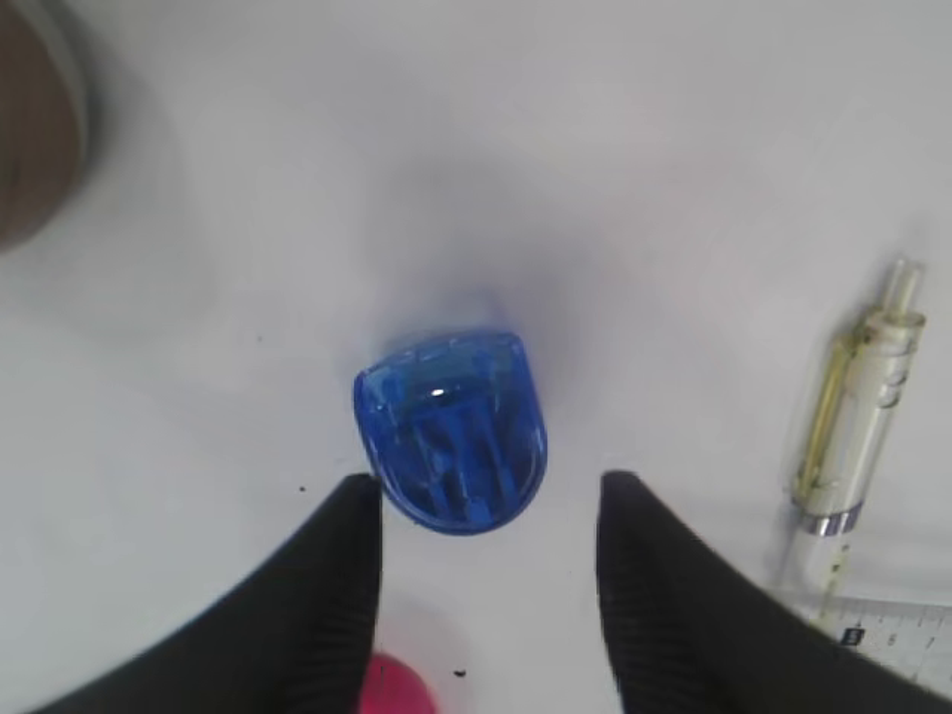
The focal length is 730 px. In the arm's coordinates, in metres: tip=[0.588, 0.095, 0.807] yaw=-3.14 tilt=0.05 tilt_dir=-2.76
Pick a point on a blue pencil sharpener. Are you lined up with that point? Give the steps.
Blue pencil sharpener: at (449, 429)
Spot straight below the gripper: (482, 444)
Gap right in the picture ~ -0.006 m
Gap up in the picture ~ 0.003 m
Picture right, in the arm's axes = (cos(yaw), sin(yaw)) = (cos(-3.14), sin(-3.14)) = (-1.000, -0.002)
Picture up, in the arm's axes = (-sin(yaw), cos(yaw)) = (0.002, -1.000)
Move = gap right * picture right + gap up * picture up = -0.006 * (-1.000, -0.002) + 0.003 * (0.002, -1.000) = (0.006, -0.003) m
New position = tip + move = (0.588, 0.095) + (0.006, -0.003) = (0.594, 0.092) m
Length of the move = sqrt(0.006**2 + (-0.003)**2) = 0.007 m
Lined up (within 0.02 m)? 0.007 < 0.02, so yes
